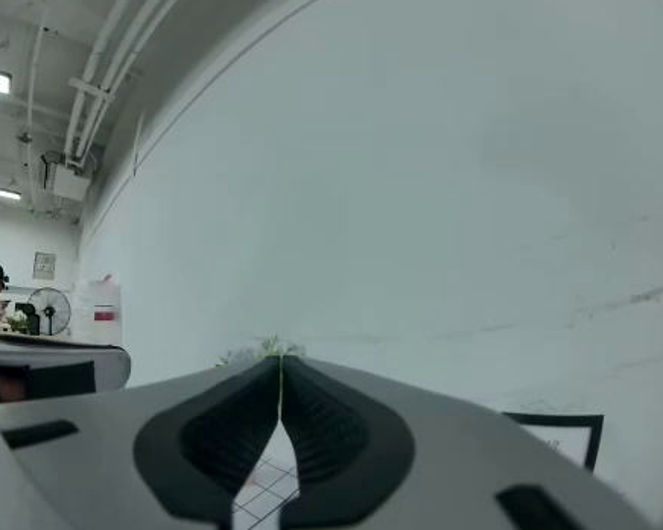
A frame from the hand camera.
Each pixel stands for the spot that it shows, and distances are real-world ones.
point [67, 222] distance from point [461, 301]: 681.1 centimeters
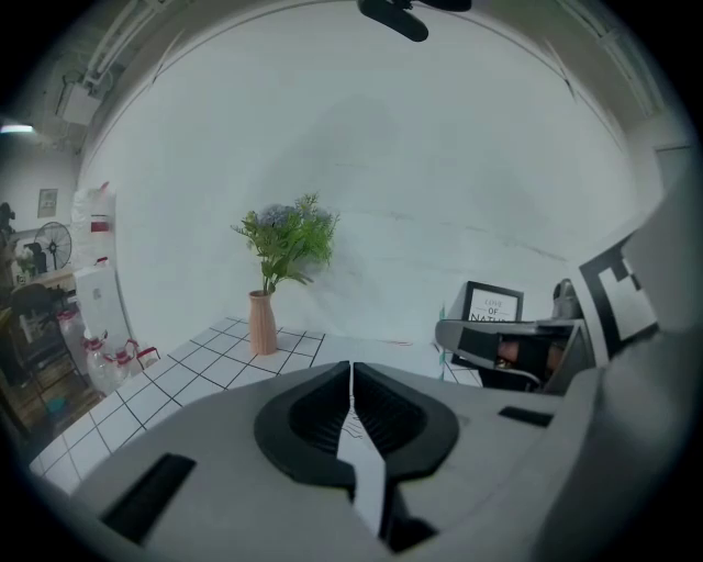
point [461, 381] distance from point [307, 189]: 55.8 centimeters
